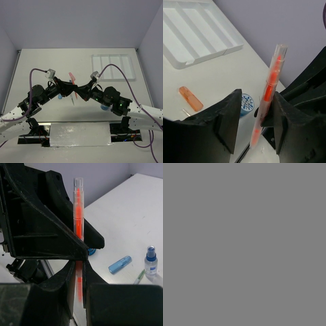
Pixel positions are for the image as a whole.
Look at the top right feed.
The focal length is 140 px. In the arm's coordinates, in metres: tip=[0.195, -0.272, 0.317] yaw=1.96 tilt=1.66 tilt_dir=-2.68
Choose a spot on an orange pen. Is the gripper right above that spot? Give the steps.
Orange pen: pixel (270, 92)
Where the gripper would land: (175, 160)
Offset right in the picture: about 0.001 m
Offset up in the picture: about -0.013 m, ignoring height (the point only appears above the landing spot because of the viewpoint)
Picture right, in the arm's axes = (cos(yaw), sin(yaw)) = (cos(1.96), sin(1.96)) = (-0.379, 0.925)
Picture up, in the arm's axes = (-sin(yaw), cos(yaw)) = (-0.925, -0.379)
Move = offset right * picture right + offset up * picture up = 0.001 * (-0.379, 0.925) + (-0.013) * (-0.925, -0.379) = (0.012, 0.006) m
Target = tip + move = (0.195, -0.272) + (0.012, 0.006) = (0.207, -0.266) m
Length of the move = sqrt(0.012^2 + 0.006^2) = 0.013 m
Lined up (within 0.02 m)? 0.013 < 0.02, so yes
